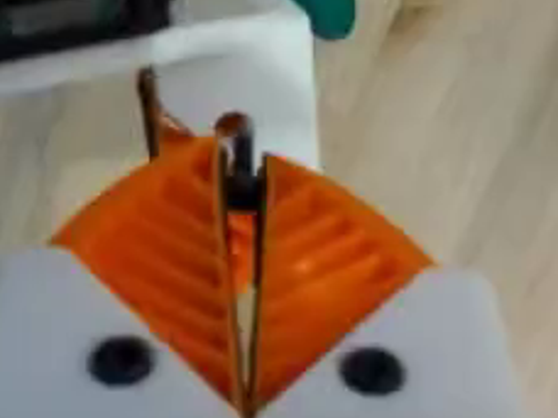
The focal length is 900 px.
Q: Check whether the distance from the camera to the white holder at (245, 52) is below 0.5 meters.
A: yes
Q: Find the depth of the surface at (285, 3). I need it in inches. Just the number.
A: 8.4
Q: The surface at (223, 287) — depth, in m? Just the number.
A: 0.161
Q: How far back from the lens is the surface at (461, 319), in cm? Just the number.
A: 15.1
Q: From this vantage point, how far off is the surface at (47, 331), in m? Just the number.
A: 0.148
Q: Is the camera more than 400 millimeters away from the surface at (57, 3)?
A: no
